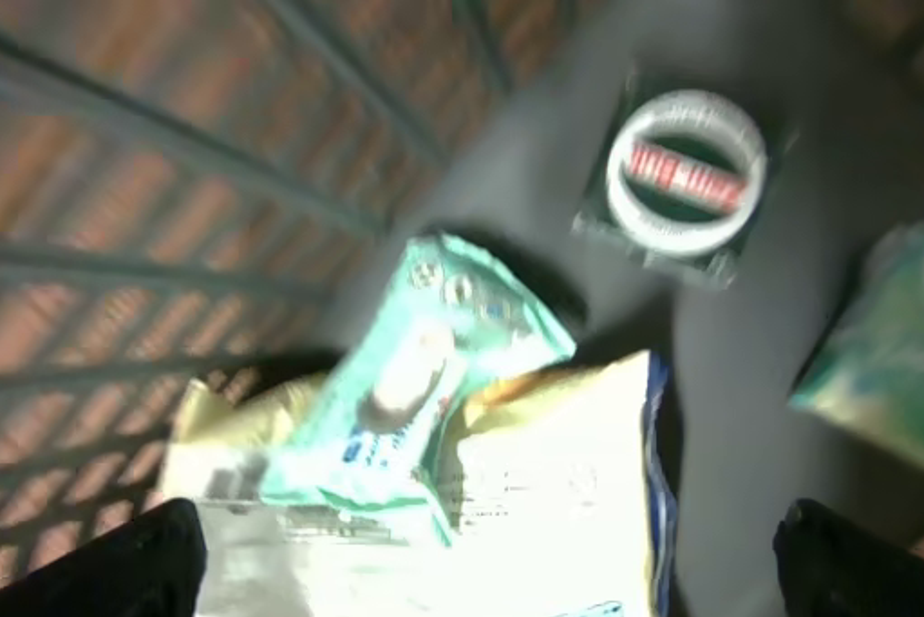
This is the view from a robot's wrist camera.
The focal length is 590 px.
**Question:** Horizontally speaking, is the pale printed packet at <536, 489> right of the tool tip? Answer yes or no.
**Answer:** yes

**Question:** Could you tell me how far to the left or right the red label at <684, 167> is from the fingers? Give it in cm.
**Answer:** Approximately 7.4 centimetres to the right.

